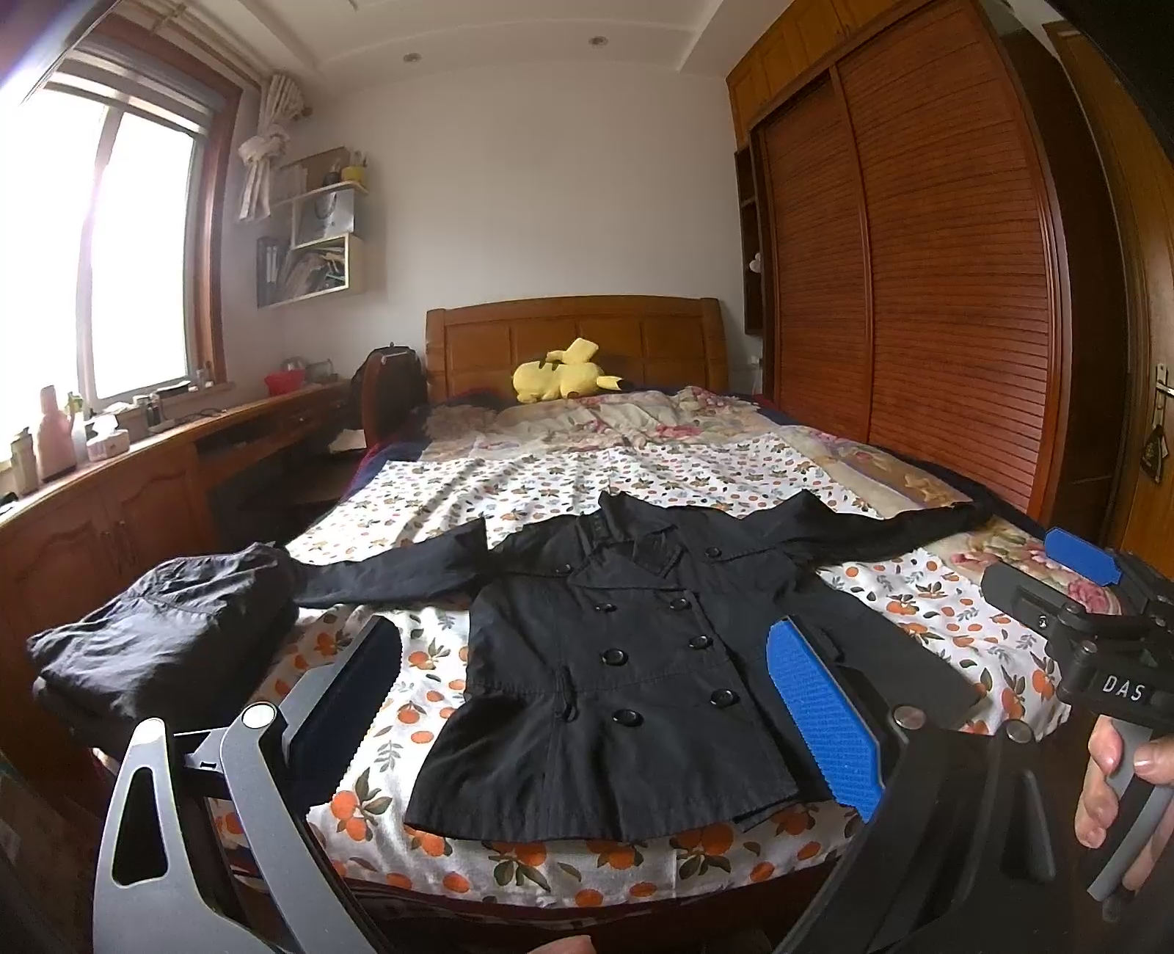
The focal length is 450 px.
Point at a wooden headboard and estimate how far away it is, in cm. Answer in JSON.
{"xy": [658, 343], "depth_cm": 211.7}
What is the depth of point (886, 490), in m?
0.792
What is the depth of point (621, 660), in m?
0.452
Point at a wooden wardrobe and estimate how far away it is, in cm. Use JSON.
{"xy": [923, 306], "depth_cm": 86.9}
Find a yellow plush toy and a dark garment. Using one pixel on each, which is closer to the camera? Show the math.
Yellow plush toy: at (569, 372), depth ≈ 194.5 cm
Dark garment: at (625, 710), depth ≈ 37.7 cm
Comparison: 37.7 < 194.5
Closer: dark garment
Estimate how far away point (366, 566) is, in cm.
64.4
